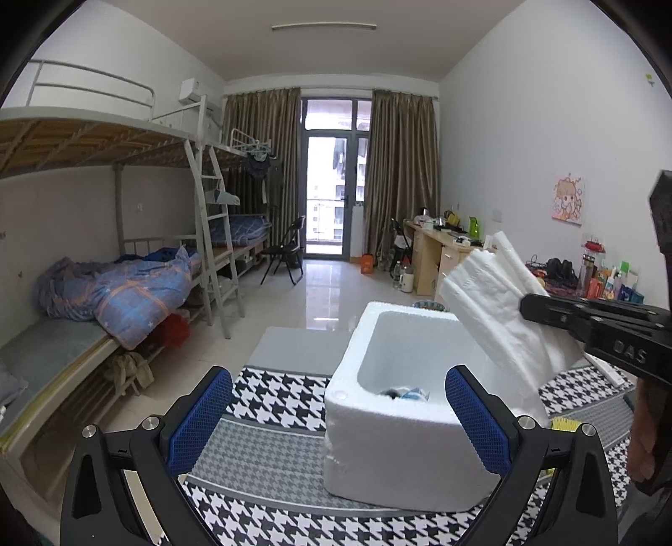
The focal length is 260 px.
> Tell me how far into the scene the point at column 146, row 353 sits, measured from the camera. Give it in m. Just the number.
1.282
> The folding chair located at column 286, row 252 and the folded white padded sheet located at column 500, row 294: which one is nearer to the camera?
folded white padded sheet
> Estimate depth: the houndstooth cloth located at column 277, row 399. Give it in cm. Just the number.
36.1
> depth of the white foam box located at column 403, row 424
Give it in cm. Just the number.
15.4
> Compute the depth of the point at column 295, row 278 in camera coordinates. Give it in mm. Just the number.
3125
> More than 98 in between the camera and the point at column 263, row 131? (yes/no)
yes
